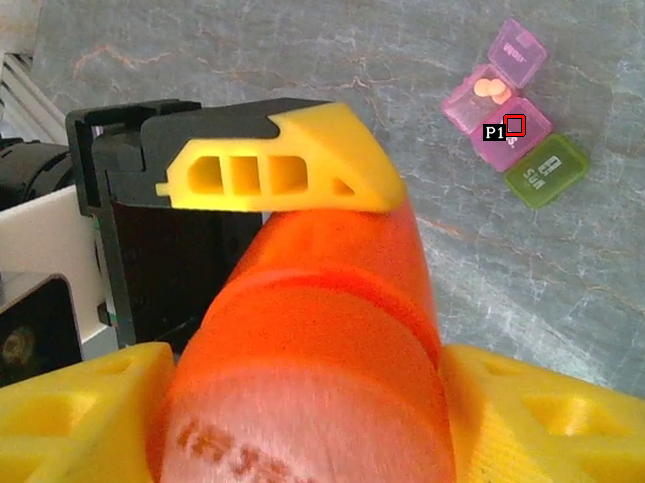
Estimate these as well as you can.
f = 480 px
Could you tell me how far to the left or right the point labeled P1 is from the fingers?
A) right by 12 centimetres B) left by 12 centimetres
A
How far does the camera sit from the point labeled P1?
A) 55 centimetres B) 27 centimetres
B
